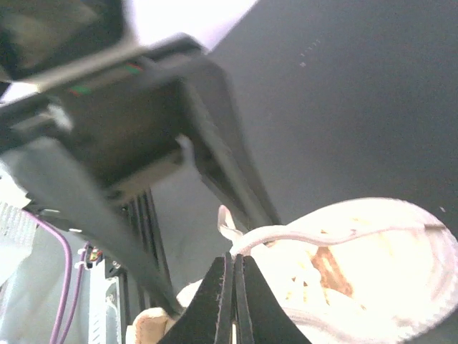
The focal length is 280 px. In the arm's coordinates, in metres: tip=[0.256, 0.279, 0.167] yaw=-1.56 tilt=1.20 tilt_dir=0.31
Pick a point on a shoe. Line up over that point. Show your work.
Shoe: at (379, 272)
Spot straight below the gripper: (234, 270)
Error right in the picture ≈ 0.025 m
Error up in the picture ≈ 0.026 m
Picture right, in the arm's axes = (cos(yaw), sin(yaw)) = (cos(-1.56), sin(-1.56)) = (0.011, -1.000)
Picture up, in the arm's axes = (-sin(yaw), cos(yaw)) = (1.000, 0.011)
Move = error right × picture right + error up × picture up = 0.025 × (0.011, -1.000) + 0.026 × (1.000, 0.011) = (0.026, -0.025) m
Goal = tip + move = (0.256, 0.279) + (0.026, -0.025) = (0.282, 0.254) m
Distance to move = √(0.026² + (-0.025)²) = 0.036 m
Lined up before moving (within 0.02 m)? 0.036 ≥ 0.02, so no
